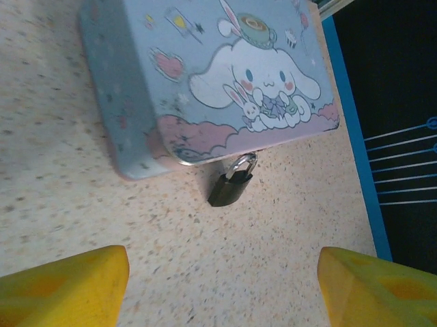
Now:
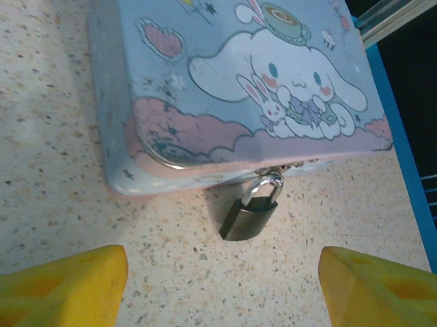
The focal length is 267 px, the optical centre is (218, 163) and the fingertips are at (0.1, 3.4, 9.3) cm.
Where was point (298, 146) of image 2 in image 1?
[269, 137]
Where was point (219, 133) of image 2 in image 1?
[215, 135]
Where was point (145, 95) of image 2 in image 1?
[163, 113]
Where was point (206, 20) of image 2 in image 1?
[197, 40]
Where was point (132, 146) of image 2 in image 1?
[156, 151]
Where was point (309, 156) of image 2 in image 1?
[278, 143]
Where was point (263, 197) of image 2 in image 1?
[241, 170]
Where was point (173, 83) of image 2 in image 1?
[180, 100]
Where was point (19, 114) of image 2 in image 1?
[35, 118]
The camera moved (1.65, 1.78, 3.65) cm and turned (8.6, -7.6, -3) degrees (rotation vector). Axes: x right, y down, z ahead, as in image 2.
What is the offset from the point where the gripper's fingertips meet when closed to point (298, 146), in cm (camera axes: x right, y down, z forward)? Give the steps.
Same point in image 1: (269, 137)
Lens distortion: small
Corrected for the turn = (269, 137) rotated by (-8.6, 7.6, 3) degrees = (307, 181)
Disparity in y = 181 - 146 = 35 px
Pixels from centre = 181 - 163 = 18 px
Depth = (focal length × move down - pixels from centre × move ahead) / disparity = (267 × 1.78 - 18 × 3.65) / 35 = (475.26 - 65.7) / 35 = 409.56 / 35 = 11.7 cm
Right of the camera = (x - centre x) × depth / focal length = (298 - 218) × 11.7 / 267 = 3.5 cm
Down from the camera = (y - centre y) × depth / focal length = (146 - 163) × 11.7 / 267 = -0.7 cm
From the fingertips = (right, down, depth) - fingertips = (3.5, -0.7, 11.7) - (0.1, 3.4, 9.3) = (3.4, -4.1, 2.4) cm
Between the fingers? no
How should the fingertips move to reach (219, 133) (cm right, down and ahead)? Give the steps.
Same point in image 1: (215, 135)
Lens distortion: small
Corrected for the turn = (215, 135) rotated by (-8.6, 7.6, 3) degrees = (251, 176)
Disparity in y = 176 - 133 = 43 px
Pixels from centre = 176 - 163 = 13 px
Depth = (focal length × move down - pixels from centre × move ahead) / disparity = (267 × 1.78 - 13 × 3.65) / 43 = (475.26 - 47.45) / 43 = 427.81 / 43 = 9.9 cm
Right of the camera = (x - centre x) × depth / focal length = (219 - 218) × 9.9 / 267 = 0.0 cm
Down from the camera = (y - centre y) × depth / focal length = (133 - 163) × 9.9 / 267 = -1.1 cm
From the fingertips = (right, down, depth) - fingertips = (0.0, -1.1, 9.9) - (0.1, 3.4, 9.3) = (-0.1, -4.5, 0.6) cm
Between the fingers? no
